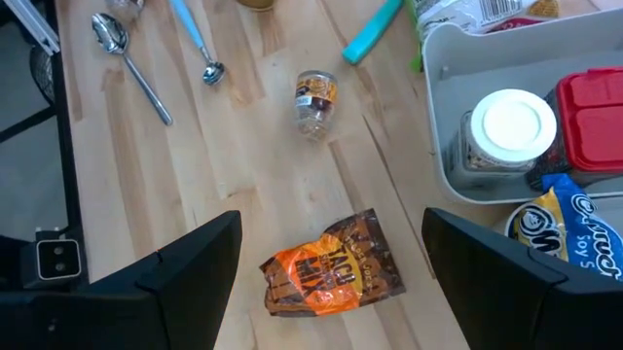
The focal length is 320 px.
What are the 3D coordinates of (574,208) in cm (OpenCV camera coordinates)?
(14.8, 2.0, 17.5)

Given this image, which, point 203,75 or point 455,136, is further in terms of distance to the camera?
point 203,75

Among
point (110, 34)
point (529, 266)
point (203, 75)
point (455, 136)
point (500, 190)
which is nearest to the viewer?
point (529, 266)

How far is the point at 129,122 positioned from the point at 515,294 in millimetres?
439

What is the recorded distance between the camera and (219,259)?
85 millimetres

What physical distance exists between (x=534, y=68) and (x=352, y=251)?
0.23 m

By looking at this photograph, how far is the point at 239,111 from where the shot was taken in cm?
36.1

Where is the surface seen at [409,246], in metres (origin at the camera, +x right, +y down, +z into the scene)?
(0.090, 0.066, 0.285)

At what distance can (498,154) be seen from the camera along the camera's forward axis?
0.18 meters

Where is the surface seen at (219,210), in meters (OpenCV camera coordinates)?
(-0.096, 0.040, 0.342)

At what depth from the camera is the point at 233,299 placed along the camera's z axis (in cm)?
31.8

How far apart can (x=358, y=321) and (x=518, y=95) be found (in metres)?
0.22

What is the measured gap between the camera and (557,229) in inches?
6.92

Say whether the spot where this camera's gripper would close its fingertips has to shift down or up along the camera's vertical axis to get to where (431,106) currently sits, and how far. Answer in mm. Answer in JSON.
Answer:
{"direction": "up", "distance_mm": 66}

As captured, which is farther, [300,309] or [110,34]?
[110,34]

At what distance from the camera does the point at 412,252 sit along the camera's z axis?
11.17 inches

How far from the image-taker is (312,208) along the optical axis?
31.6cm

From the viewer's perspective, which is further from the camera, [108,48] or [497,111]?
[108,48]

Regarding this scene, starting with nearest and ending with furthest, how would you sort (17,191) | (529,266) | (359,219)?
(529,266) → (359,219) → (17,191)

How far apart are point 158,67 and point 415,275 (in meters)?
0.39

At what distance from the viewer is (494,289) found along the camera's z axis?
0.240 feet

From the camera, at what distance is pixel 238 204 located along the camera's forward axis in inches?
13.28

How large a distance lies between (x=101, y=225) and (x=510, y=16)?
473 millimetres

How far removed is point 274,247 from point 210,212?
0.274 ft

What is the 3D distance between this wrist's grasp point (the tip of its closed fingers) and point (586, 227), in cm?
15.0

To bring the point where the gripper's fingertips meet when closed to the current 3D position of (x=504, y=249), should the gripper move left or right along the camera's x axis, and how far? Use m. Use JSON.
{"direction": "right", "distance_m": 0.035}

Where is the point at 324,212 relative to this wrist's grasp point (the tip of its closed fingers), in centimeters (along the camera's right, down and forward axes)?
(0.5, 2.0, 20.3)
